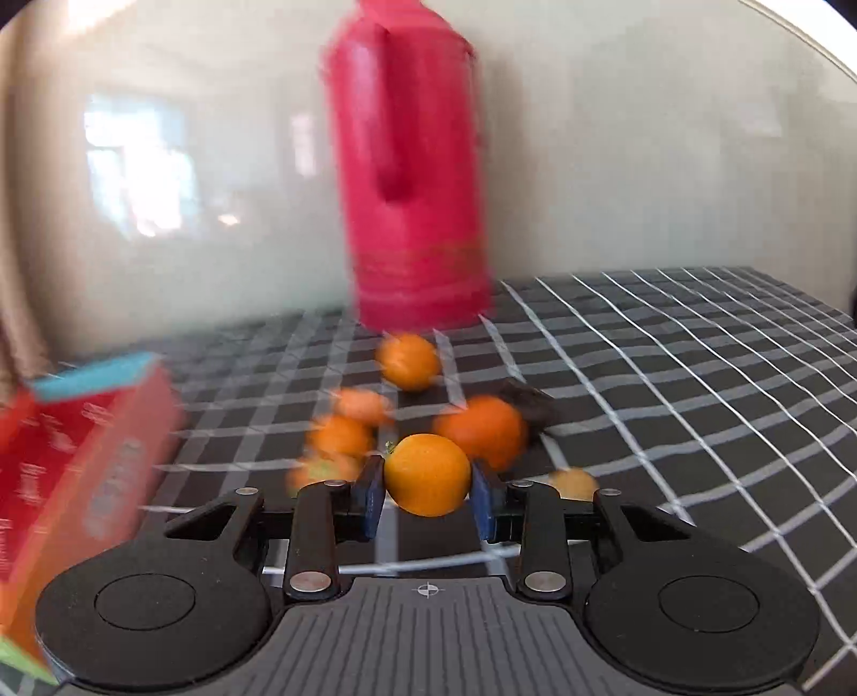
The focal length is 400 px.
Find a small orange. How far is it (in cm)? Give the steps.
Location: (427, 472)
Endpoints: (427, 434), (427, 516)
Apparent size = 516 − 434 = 82 px
Physical size ≈ 2.8 cm
Depth = focal length × physical size / apparent size = 400 × 2.8 / 82 = 13.7 cm
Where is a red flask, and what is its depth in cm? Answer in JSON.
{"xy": [400, 73], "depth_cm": 25.6}
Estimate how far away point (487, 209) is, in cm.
46.0
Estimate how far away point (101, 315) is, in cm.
46.1
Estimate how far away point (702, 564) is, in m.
0.055
